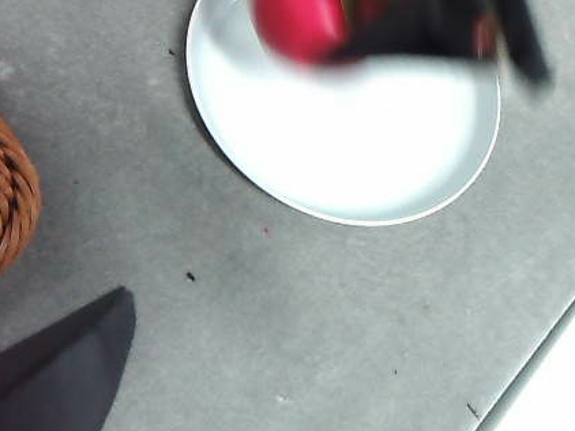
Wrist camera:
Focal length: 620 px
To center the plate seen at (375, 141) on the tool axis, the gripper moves 0.4 centimeters right and 4.9 centimeters down.
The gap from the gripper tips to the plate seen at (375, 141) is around 23.8 centimeters.
